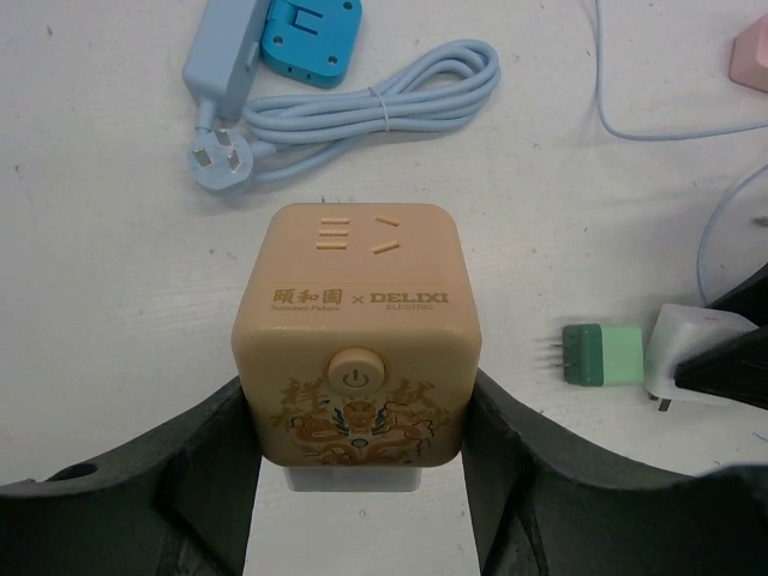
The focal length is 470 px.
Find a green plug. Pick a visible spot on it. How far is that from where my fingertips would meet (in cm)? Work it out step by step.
Where the fingertips would meet: at (365, 369), depth ≈ 14.8 cm
Green plug: at (601, 353), depth ≈ 29.9 cm
Forward = object depth − fingertip depth = 29.9 − 14.8 = 15.1 cm
Right of the fingertips ≈ 14.3 cm
Down from the fingertips ≈ 1.5 cm
Straight-line distance = √(forward² + right² + down²) = √(15.1² + 14.3² + 1.5²) = 20.9 cm
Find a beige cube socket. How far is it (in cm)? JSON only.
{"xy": [355, 335], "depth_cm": 10.0}
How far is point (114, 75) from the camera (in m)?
0.295
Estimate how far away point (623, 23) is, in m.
0.360
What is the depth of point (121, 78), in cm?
29.5
